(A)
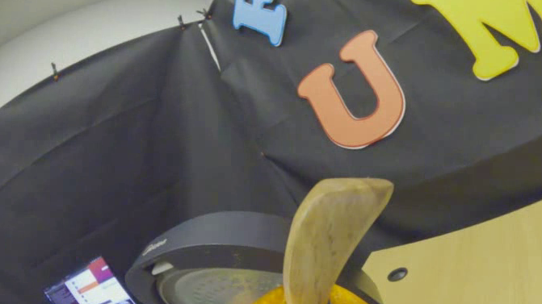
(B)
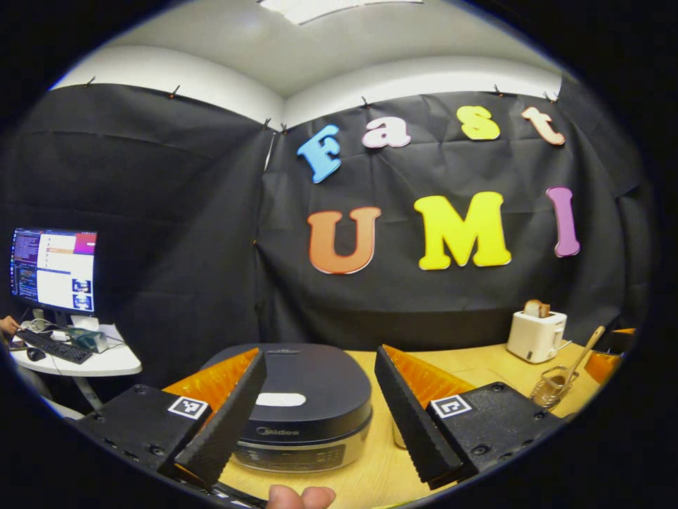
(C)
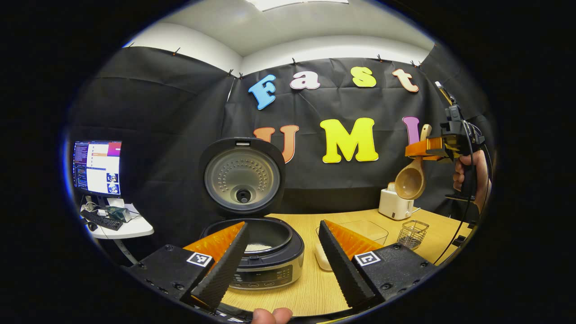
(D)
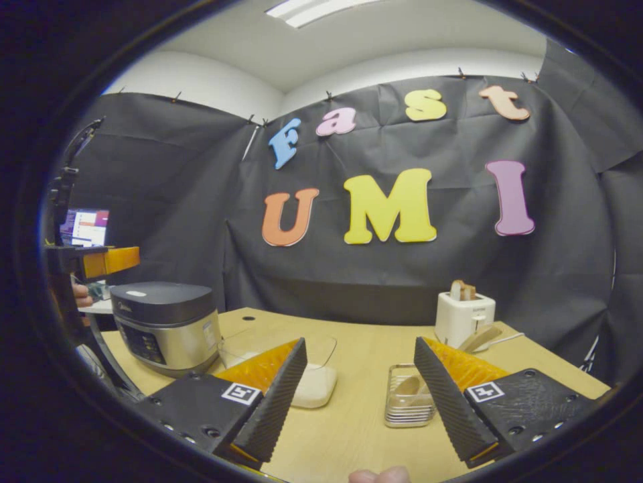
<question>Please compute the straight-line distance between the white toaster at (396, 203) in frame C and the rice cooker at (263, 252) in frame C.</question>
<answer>~67.3 cm</answer>
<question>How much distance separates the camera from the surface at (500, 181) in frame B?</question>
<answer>Looks like 62.8 cm.</answer>
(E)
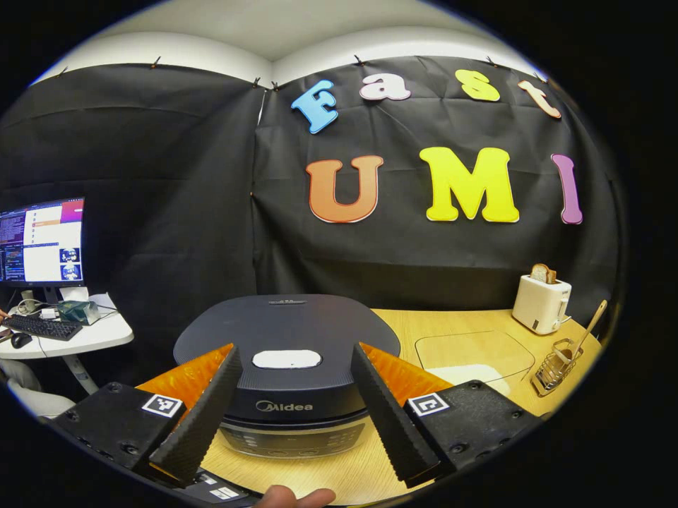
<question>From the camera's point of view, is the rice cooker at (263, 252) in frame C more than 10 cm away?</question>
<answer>yes</answer>
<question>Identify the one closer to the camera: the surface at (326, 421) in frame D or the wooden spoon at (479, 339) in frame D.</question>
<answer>Going with the wooden spoon at (479, 339) in frame D.</answer>
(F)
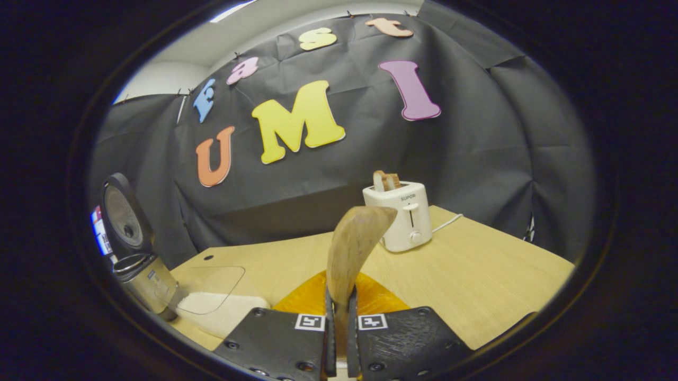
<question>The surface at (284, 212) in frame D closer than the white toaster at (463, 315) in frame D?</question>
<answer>no</answer>
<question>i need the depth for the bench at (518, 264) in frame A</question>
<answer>That's 28.3 cm.</answer>
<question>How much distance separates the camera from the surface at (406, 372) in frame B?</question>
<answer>Estimated at 10.7 cm.</answer>
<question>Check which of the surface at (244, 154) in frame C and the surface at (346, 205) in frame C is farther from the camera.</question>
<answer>The farther one is the surface at (346, 205) in frame C.</answer>
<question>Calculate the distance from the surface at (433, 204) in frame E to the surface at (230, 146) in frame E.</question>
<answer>They're about 91.6 cm apart.</answer>
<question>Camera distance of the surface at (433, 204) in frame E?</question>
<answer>Somewhere near 68.0 cm.</answer>
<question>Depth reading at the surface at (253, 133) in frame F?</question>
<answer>Around 63.6 cm.</answer>
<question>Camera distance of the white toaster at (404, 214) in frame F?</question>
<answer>36.7 cm, roughly.</answer>
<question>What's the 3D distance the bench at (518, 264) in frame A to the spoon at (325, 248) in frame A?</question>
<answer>The distance is about 51.5 cm.</answer>
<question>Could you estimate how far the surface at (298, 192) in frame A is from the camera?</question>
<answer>Around 97.6 cm.</answer>
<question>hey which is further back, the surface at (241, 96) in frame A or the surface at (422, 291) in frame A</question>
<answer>The farther one is the surface at (241, 96) in frame A.</answer>
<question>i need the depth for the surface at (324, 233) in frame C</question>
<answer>About 12.1 cm.</answer>
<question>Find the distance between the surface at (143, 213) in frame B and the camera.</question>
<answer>Looks like 62.2 cm.</answer>
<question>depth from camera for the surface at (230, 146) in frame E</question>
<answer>It's about 86.0 cm away.</answer>
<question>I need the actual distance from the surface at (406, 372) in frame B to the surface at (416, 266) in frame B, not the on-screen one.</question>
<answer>68.0 cm or so.</answer>
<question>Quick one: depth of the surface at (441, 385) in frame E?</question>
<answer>The depth is 8.7 cm.</answer>
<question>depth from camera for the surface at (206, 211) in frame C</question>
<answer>Approximately 86.4 cm.</answer>
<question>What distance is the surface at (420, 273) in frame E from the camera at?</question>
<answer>About 71.8 cm from the camera.</answer>
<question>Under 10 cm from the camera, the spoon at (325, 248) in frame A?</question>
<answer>yes</answer>
